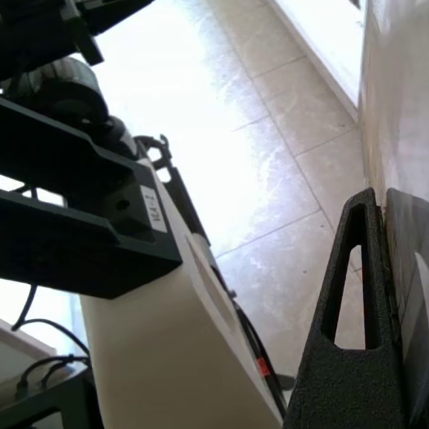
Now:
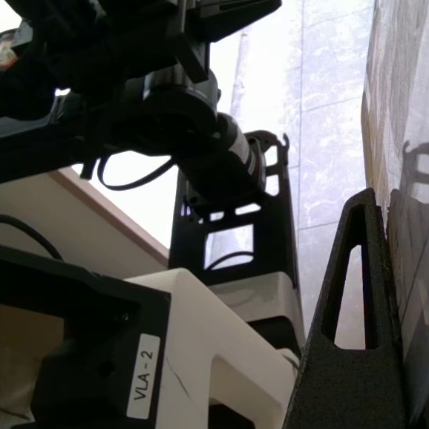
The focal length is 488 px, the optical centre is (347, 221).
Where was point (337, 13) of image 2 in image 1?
[154, 78]
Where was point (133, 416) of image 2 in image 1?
[157, 230]
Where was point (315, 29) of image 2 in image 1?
[135, 95]
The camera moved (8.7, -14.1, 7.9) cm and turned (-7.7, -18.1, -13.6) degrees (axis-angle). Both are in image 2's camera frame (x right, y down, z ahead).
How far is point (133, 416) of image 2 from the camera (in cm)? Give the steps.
Match in image 1: (157, 230)
Lens distortion: small
Without the rotation = (157, 230) rotated by (7.7, 18.1, 13.6) degrees = (328, 141)
Disparity in y = 141 - 416 = -275 px
Pixels from centre = 141 - 221 = -80 px
Depth = (focal length * move down - pixels from centre * move ahead) / disparity = (488 * (-14.1) - (-80) * 7.9) / (-275) = (-6880.8 - (-632)) / (-275) = -6248.8 / (-275) = 22.7 cm
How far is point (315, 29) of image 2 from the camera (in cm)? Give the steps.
Match in image 1: (135, 95)
Lens distortion: small
Without the rotation = (135, 95) rotated by (7.7, 18.1, 13.6) degrees = (335, 6)
Disparity in y = 6 - 29 = -23 px
Pixels from centre = 6 - 221 = -215 px
Depth = (focal length * move down - pixels from centre * move ahead) / disparity = (488 * (-14.1) - (-215) * 7.9) / (-23) = (-6880.8 - (-1698.5)) / (-23) = -5182.3 / (-23) = 225.3 cm
